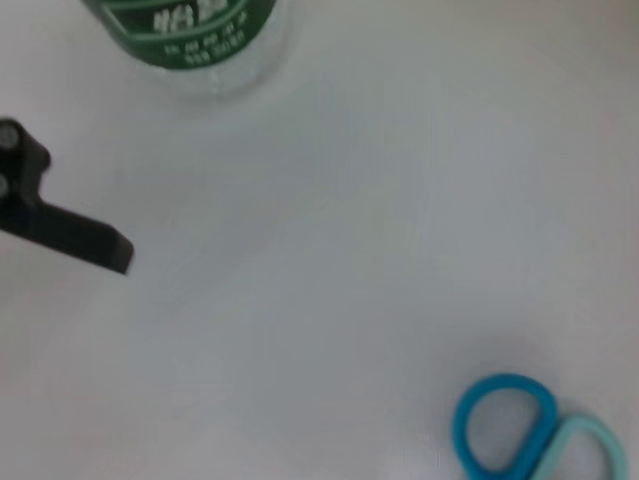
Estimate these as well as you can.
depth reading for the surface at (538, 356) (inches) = 8.2
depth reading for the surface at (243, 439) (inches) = 8.4
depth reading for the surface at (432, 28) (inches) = 9.0
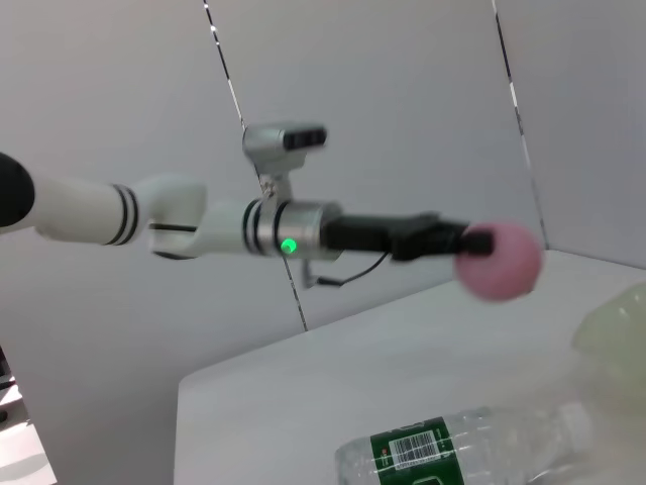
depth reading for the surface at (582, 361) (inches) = 22.7
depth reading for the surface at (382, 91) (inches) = 34.6
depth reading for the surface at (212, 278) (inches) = 34.3
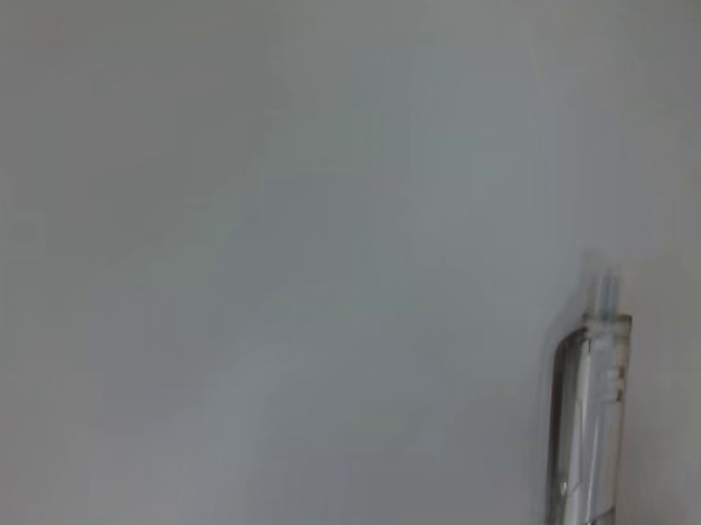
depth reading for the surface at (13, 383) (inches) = 8.0
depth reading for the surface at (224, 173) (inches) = 8.0
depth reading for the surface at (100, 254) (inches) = 8.0
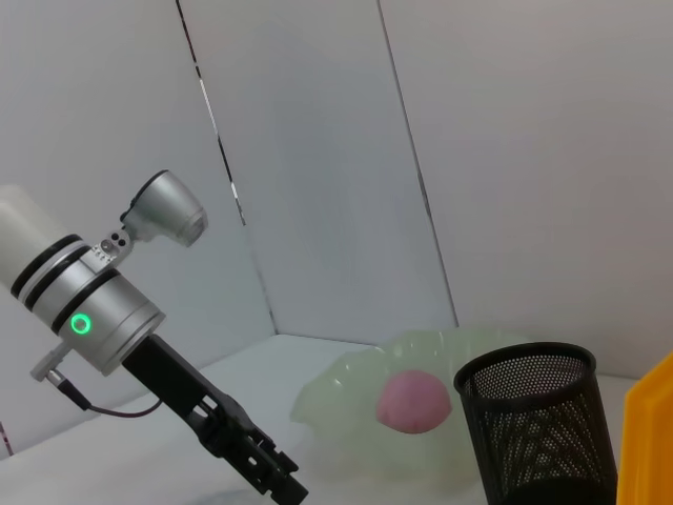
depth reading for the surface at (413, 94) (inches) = 25.4
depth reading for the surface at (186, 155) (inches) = 37.0
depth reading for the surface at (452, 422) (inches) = 20.6
